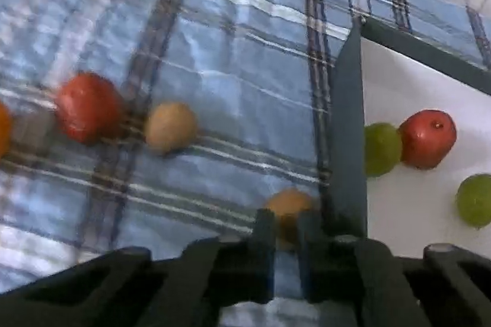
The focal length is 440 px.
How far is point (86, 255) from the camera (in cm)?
15.3
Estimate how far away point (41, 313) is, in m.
0.058
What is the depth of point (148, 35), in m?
0.249
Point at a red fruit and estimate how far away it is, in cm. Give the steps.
Pixel: (429, 134)
Endpoints: (426, 109), (430, 167)
Apparent size = √((430 - 426)² + (167 - 109)²) = 58 px
Real size ≈ 3.3 cm
Distance = focal length · real size / apparent size = 440 · 3.3 / 58 = 25.0 cm
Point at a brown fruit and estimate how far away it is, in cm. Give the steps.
Pixel: (172, 123)
Endpoints: (145, 135), (195, 117)
Apparent size = √((195 - 145)² + (135 - 117)²) = 53 px
Real size ≈ 2.5 cm
Distance = focal length · real size / apparent size = 440 · 2.5 / 53 = 20.8 cm
